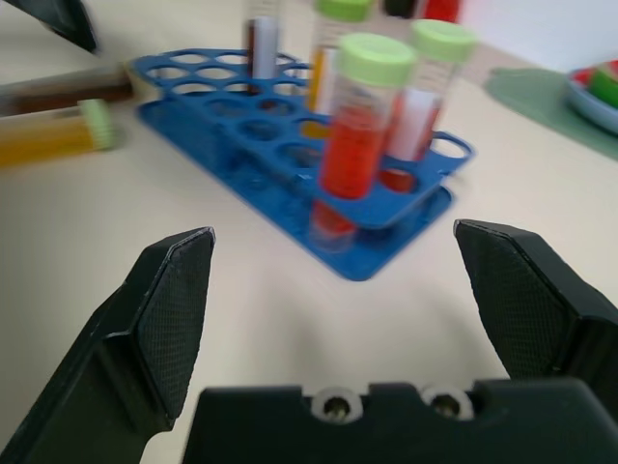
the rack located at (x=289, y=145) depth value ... 23.2cm
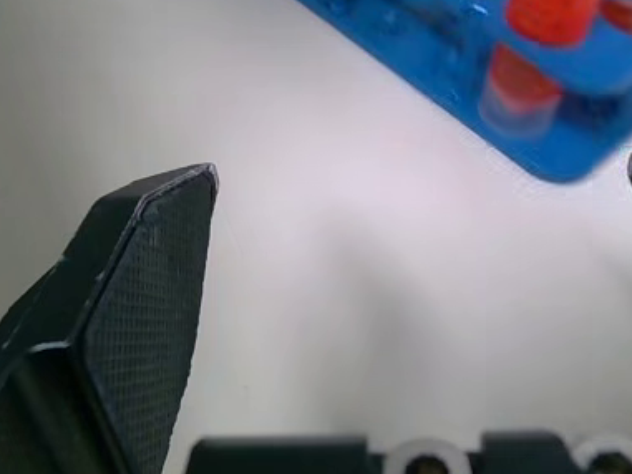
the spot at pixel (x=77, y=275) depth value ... 7.0cm
